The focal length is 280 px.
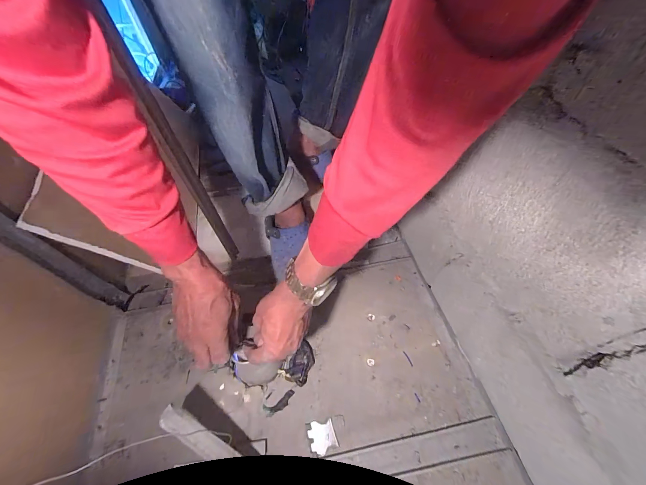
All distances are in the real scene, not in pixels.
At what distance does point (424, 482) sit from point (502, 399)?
201 millimetres

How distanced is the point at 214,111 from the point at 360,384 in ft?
1.857

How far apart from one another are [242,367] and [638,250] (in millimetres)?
638

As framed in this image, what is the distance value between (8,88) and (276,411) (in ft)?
1.936

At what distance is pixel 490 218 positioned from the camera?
40.3 cm

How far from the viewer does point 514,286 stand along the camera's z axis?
39.1 centimetres

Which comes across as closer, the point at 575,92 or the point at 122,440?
the point at 575,92

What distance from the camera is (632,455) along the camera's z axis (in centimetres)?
29.9

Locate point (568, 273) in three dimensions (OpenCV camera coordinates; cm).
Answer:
(27.0, 3.4, 30.4)

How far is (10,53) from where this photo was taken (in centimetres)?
17.3

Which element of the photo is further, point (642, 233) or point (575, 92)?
point (575, 92)

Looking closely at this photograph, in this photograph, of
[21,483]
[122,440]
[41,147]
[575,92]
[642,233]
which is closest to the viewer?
[41,147]

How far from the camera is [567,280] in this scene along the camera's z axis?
30.8 cm

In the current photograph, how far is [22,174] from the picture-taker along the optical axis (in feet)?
1.643

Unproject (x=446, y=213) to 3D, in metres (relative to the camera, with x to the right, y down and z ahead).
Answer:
(0.229, -0.053, 0.511)

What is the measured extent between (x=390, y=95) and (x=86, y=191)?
26.8 cm

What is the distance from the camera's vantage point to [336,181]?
242mm

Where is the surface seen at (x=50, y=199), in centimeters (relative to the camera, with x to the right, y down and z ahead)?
(-49.9, -7.9, 50.7)

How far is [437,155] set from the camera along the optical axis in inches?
7.43

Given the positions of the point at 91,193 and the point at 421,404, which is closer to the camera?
the point at 91,193

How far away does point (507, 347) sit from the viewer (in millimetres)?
443

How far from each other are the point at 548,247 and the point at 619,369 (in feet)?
0.446

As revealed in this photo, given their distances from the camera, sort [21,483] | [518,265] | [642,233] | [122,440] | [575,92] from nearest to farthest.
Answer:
[642,233], [575,92], [518,265], [21,483], [122,440]
